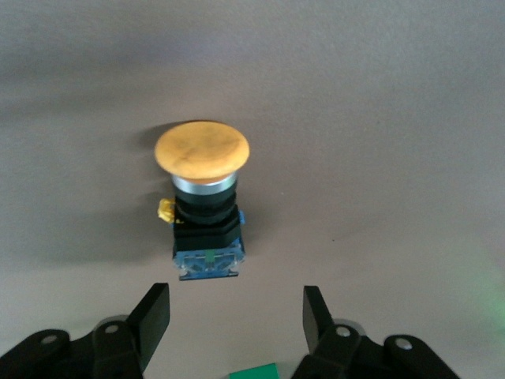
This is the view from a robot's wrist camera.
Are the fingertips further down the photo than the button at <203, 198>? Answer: yes
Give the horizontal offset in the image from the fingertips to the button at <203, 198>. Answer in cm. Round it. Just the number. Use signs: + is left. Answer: 1
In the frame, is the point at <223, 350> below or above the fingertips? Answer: below
